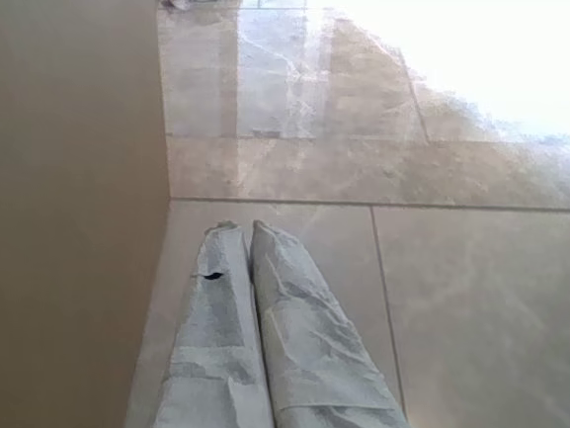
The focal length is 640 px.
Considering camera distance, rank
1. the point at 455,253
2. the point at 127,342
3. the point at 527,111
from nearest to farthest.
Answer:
1. the point at 127,342
2. the point at 455,253
3. the point at 527,111

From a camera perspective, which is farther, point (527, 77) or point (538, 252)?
point (527, 77)

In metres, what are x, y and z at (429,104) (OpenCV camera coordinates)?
(0.337, -0.258, 1.655)

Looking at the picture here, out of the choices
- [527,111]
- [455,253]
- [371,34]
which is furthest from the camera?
[371,34]

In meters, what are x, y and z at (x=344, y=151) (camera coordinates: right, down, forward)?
(0.122, -0.132, 1.464)

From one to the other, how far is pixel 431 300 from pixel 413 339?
0.313 feet

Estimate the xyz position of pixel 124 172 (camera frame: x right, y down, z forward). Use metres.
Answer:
(-0.216, -0.055, 0.852)

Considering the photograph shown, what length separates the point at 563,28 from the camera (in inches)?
81.12

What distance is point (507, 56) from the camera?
1.887m

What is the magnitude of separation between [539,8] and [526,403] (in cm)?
159.2

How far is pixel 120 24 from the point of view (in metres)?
0.819

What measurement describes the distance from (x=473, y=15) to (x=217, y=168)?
113.0 cm

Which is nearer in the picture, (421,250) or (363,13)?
(421,250)

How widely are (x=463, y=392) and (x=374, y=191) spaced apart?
504mm

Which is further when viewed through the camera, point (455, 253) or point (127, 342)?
point (455, 253)

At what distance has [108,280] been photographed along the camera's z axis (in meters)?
0.762

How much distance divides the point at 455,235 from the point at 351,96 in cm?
56.5

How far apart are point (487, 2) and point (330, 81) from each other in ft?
2.529

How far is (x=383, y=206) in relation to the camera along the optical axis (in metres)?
1.313

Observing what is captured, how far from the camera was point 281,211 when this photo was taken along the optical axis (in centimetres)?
127.9

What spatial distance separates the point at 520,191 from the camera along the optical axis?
4.505ft

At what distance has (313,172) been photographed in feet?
4.574

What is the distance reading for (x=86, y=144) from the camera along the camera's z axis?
66.6cm
